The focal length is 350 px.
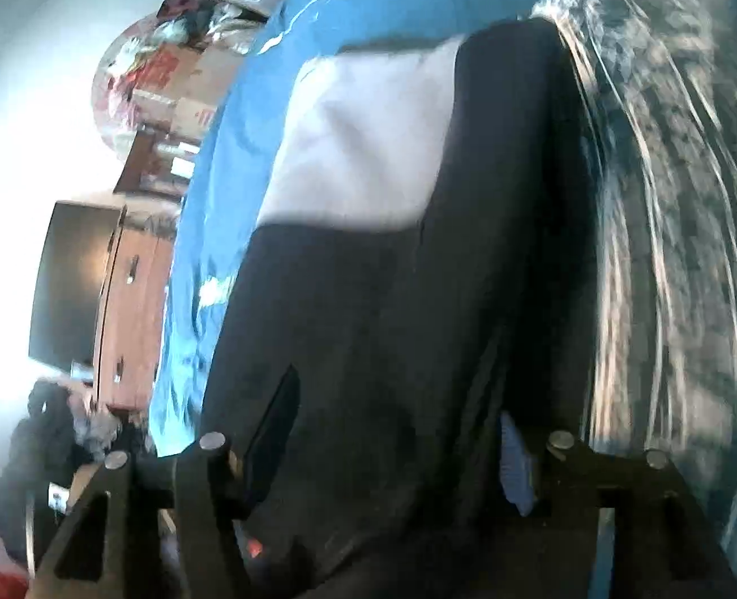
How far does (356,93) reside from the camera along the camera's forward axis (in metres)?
0.176

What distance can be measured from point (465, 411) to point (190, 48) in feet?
7.196

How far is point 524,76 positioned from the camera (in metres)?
0.097

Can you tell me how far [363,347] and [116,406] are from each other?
1578mm

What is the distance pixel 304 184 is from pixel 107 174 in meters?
2.032

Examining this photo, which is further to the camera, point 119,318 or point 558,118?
point 119,318

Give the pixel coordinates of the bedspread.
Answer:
[700,212]

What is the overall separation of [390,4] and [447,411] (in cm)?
31.9

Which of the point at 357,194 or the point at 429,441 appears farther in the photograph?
the point at 357,194

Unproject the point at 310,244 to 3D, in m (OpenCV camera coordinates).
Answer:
(-0.030, -0.028, 0.175)

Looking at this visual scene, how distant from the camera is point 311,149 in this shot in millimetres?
192

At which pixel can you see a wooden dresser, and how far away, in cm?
(134, 296), 126.9 cm

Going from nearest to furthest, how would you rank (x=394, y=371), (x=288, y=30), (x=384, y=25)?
(x=394, y=371) < (x=384, y=25) < (x=288, y=30)

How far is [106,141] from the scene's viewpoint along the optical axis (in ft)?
4.661

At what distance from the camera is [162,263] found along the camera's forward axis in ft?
4.389

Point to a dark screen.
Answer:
(72,279)

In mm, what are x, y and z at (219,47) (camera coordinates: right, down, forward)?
(-882, -1440, 1468)

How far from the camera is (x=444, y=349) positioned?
10.6cm

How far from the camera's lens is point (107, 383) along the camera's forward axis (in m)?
1.167

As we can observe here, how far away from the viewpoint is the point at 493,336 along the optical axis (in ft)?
0.335
